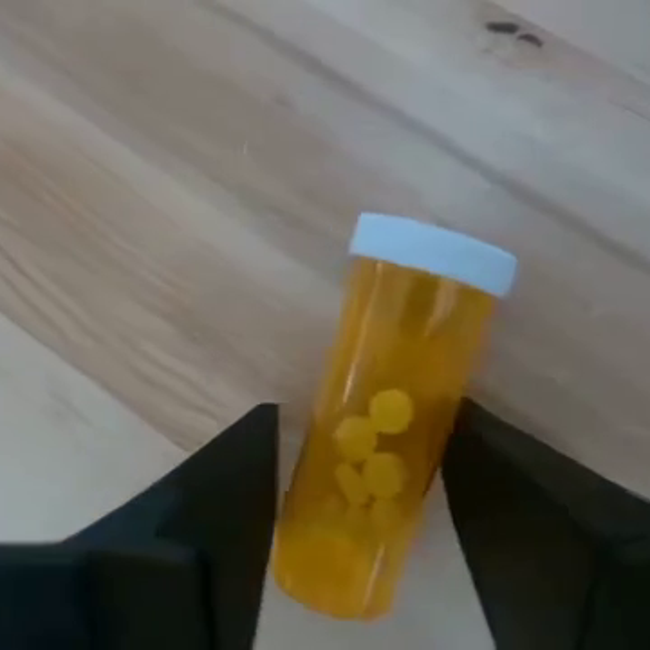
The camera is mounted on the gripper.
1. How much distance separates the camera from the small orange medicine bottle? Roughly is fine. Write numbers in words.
Eight centimetres
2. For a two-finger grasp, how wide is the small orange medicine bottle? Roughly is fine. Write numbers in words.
Two centimetres
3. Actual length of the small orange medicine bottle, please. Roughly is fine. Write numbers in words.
Six centimetres
